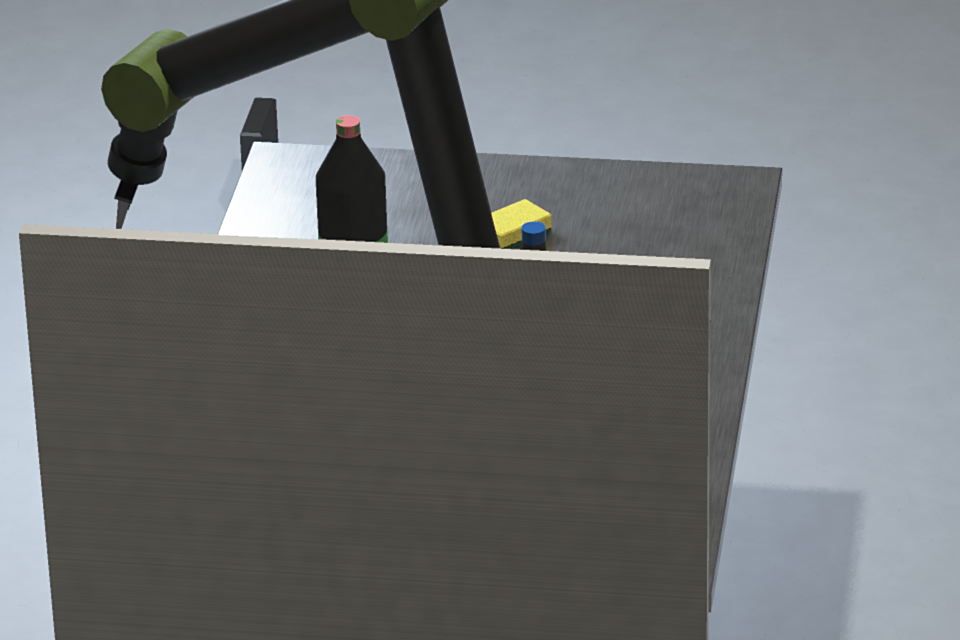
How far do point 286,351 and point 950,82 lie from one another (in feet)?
9.884

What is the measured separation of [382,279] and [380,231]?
2.502 ft

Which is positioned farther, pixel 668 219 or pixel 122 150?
pixel 668 219

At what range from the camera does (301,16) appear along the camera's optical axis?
16.839 feet

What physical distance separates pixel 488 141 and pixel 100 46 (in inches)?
31.18

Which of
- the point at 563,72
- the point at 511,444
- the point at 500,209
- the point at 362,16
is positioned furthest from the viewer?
the point at 563,72

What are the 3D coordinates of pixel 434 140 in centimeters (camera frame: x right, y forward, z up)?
(-5.4, 512.8, 21.3)

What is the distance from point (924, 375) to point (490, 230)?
5.464 ft

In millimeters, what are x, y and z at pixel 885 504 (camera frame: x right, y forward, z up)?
(601, 6397, -273)

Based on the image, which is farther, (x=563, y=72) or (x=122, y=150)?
(x=563, y=72)

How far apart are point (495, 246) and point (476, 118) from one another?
7.437 ft

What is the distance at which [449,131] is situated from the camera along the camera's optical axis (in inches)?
201.81

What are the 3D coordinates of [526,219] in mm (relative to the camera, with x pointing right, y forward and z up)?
(62, 5730, 133)

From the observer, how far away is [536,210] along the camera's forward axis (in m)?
5.751

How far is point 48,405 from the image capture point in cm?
482.1

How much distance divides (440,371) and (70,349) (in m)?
0.414

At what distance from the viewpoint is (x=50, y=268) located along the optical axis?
4.727 metres

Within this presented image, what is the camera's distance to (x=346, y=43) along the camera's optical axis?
771.1 centimetres

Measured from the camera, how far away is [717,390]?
5405 mm

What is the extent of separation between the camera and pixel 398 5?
5036 mm

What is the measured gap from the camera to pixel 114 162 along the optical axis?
5.382 meters

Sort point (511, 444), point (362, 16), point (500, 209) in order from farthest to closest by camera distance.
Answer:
point (500, 209)
point (362, 16)
point (511, 444)

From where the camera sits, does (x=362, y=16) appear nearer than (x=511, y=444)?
No
